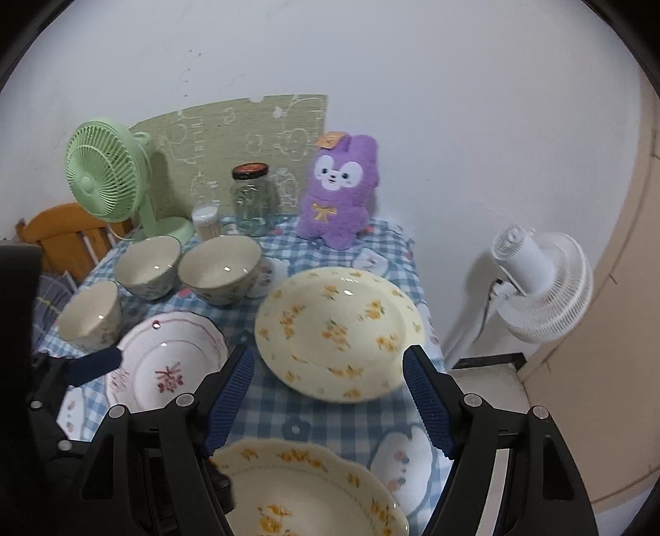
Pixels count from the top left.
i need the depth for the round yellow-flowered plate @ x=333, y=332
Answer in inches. around 12.8 in
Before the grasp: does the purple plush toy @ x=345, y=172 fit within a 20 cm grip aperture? yes
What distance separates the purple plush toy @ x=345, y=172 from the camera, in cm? around 41.5 cm
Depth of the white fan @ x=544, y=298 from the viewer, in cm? around 40.8 cm
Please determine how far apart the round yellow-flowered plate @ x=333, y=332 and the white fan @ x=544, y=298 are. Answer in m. around 0.477 m
